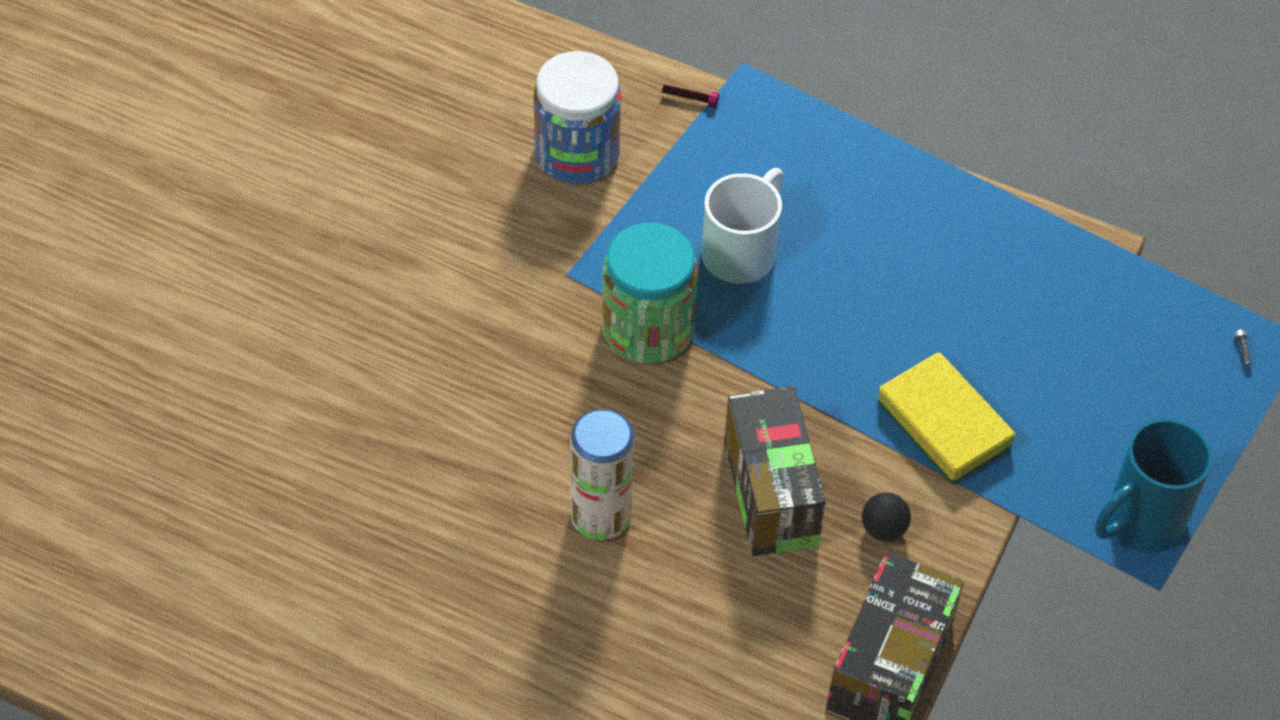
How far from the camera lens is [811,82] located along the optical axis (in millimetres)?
3670

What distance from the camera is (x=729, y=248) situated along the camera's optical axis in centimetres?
224.6

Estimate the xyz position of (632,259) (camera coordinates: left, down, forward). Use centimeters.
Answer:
(0.7, -8.9, 216.2)

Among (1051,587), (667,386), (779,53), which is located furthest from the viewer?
(779,53)

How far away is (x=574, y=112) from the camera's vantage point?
2265 mm

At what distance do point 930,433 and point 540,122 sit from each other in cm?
47.4

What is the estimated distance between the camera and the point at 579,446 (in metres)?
2.023

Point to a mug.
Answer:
(1150,502)

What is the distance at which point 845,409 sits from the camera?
2209 millimetres

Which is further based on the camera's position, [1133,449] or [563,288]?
[563,288]

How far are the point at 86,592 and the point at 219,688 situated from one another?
0.497 feet

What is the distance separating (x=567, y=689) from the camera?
2.044m

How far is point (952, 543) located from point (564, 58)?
0.586 metres

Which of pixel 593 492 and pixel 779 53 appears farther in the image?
pixel 779 53

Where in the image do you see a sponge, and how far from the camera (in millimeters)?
[945, 418], 2177 millimeters

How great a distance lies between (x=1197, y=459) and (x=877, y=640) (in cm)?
33.4

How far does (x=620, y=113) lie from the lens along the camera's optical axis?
2.314 metres

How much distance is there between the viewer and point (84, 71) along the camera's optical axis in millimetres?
2420

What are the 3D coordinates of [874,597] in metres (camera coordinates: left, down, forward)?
(-0.193, 0.196, 2.013)
